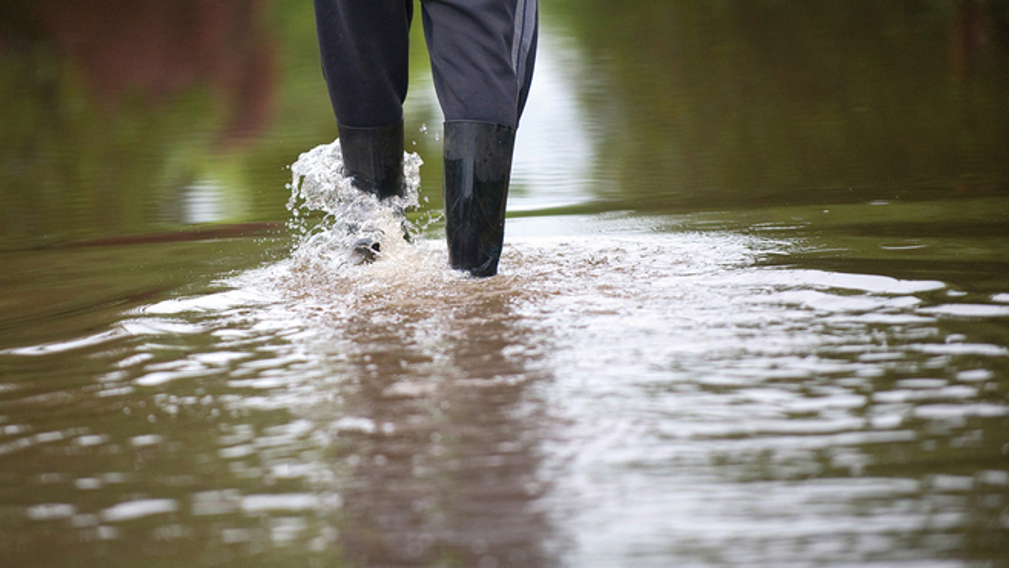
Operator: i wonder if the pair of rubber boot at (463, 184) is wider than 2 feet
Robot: no
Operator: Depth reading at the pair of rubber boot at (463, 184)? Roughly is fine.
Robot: approx. 13 feet
